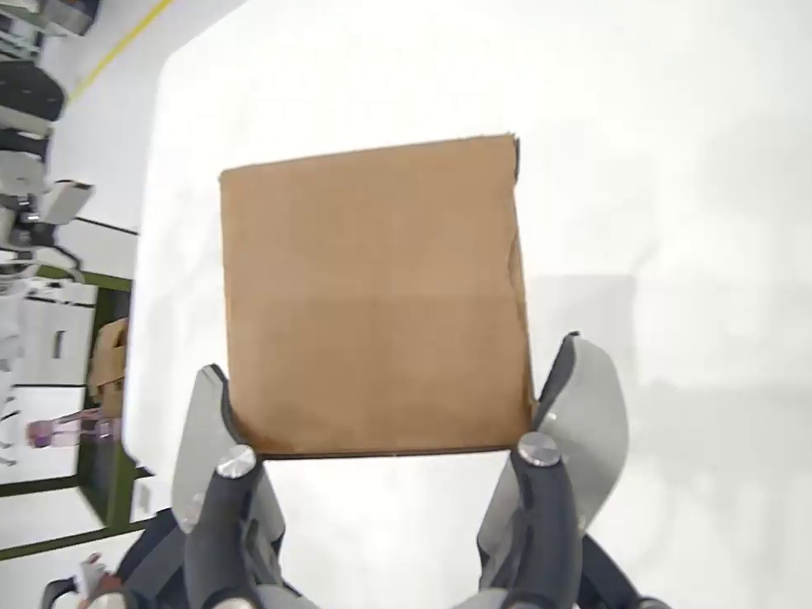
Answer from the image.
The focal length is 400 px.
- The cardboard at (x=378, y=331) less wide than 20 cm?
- yep
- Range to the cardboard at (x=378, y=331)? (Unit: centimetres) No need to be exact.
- Its depth is about 10 cm.
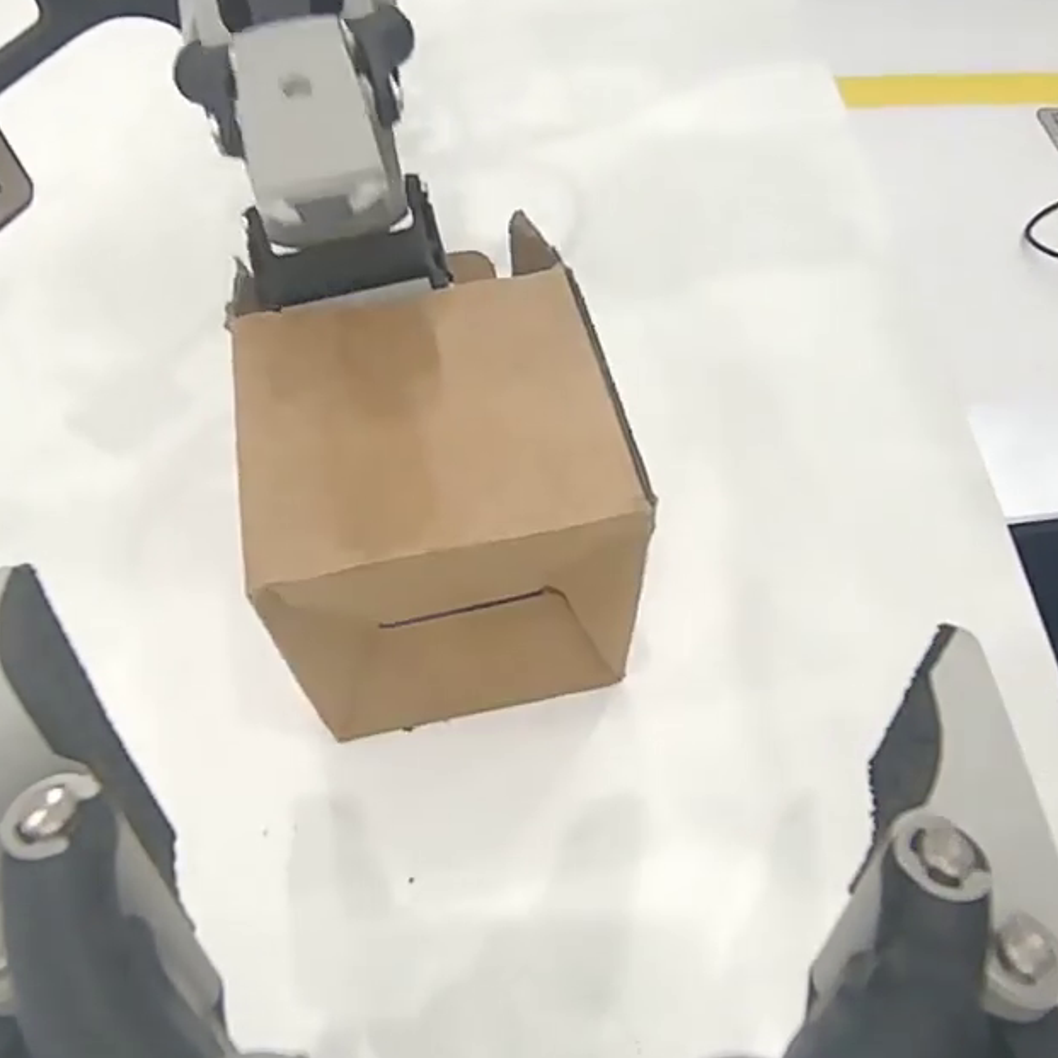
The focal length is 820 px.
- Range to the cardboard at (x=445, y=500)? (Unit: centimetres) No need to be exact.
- Its depth is about 16 cm.
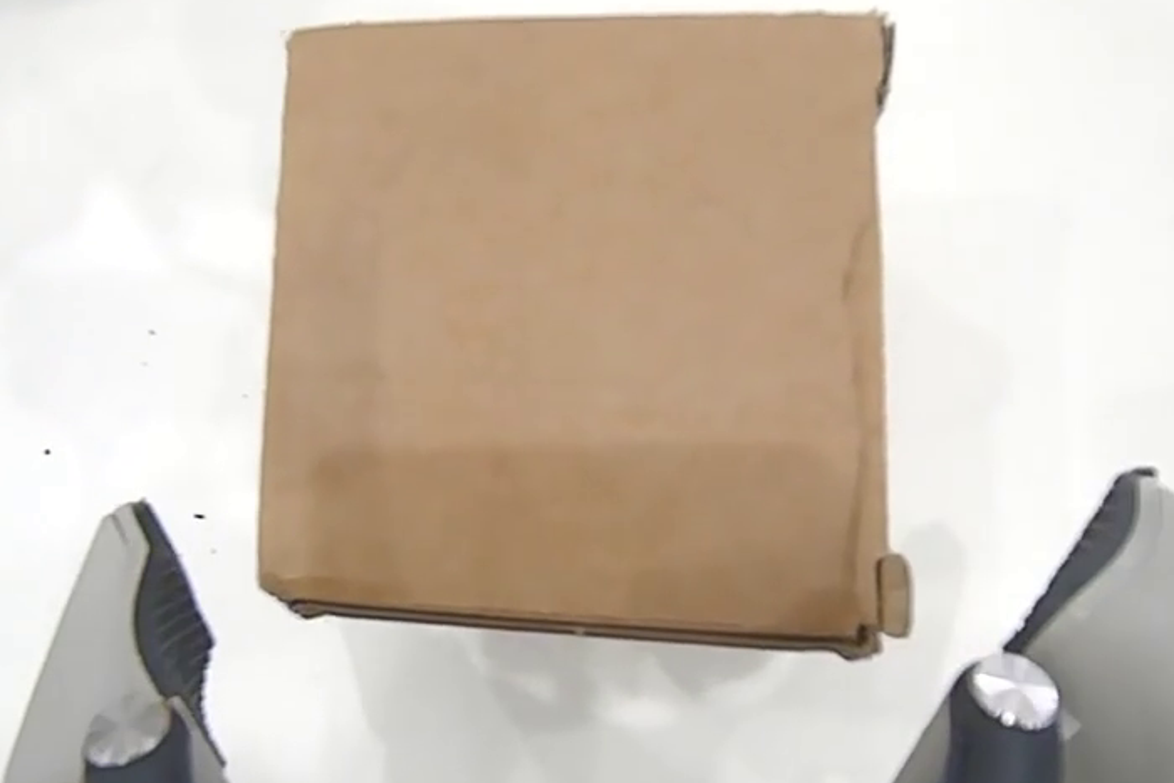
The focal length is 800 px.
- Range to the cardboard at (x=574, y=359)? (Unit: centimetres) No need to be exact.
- Its depth is about 10 cm.
